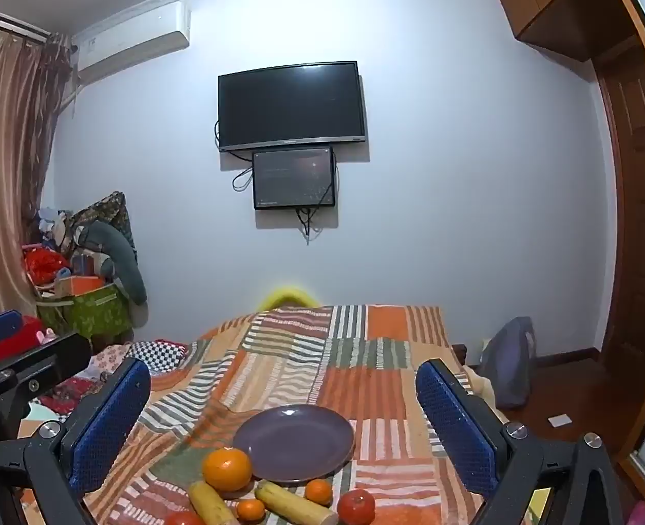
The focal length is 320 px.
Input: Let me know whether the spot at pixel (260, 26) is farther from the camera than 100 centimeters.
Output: Yep
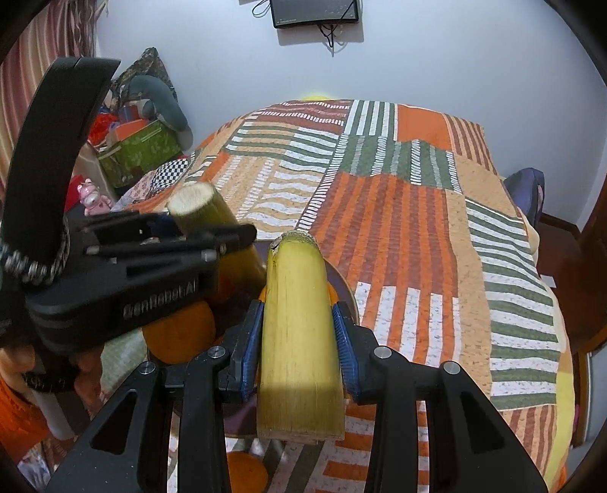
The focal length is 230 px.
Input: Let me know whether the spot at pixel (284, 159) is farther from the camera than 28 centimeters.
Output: Yep
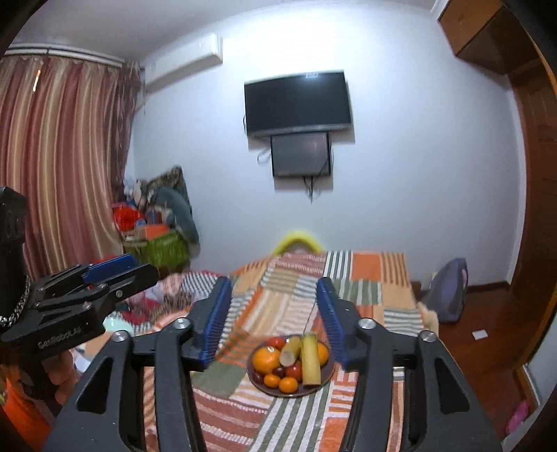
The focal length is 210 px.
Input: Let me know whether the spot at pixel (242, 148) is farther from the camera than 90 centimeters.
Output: Yep
